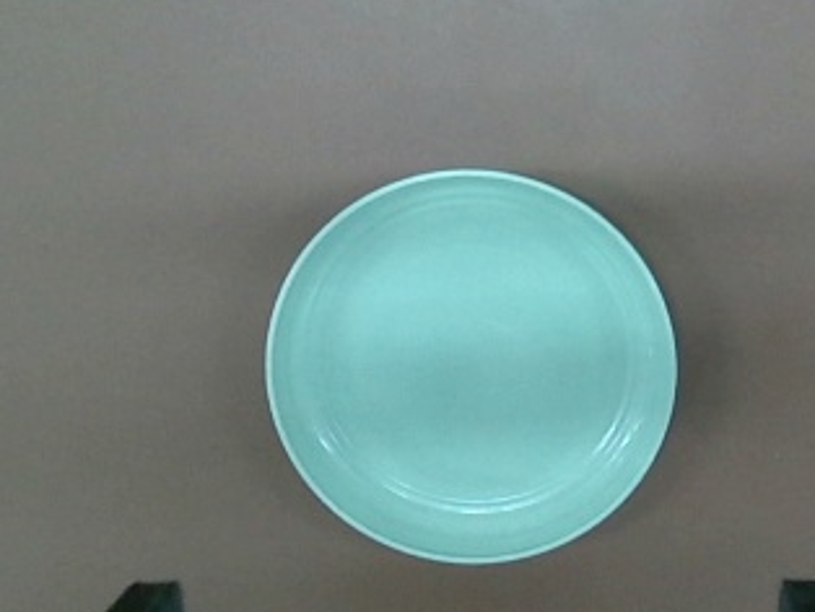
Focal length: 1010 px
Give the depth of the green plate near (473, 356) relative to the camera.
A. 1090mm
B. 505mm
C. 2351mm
B

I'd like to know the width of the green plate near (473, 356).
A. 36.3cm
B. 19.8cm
B

